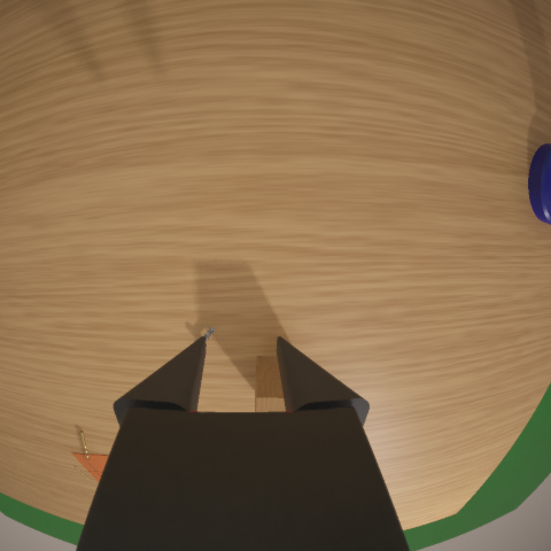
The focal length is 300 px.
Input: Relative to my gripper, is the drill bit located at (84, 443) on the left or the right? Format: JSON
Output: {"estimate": "left"}
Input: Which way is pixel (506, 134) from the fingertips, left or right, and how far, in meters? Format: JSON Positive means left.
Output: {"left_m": -0.253}
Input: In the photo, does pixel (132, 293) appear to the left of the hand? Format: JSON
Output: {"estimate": true}
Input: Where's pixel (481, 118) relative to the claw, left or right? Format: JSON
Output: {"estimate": "right"}
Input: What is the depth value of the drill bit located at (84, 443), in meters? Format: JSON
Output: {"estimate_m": 0.342}
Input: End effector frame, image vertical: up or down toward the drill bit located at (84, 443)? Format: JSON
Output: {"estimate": "down"}
